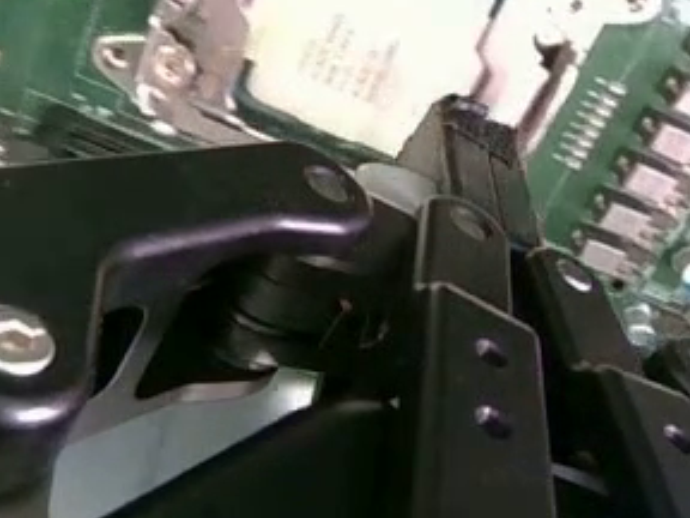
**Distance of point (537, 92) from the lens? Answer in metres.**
approximately 0.194 m

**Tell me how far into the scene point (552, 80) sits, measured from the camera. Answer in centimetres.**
approximately 19.3 cm

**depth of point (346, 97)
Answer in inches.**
approximately 7.7 in

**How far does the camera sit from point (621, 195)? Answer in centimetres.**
approximately 20.8 cm

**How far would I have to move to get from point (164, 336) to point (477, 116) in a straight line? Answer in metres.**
approximately 0.075 m

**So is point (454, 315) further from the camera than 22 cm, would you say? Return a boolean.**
false

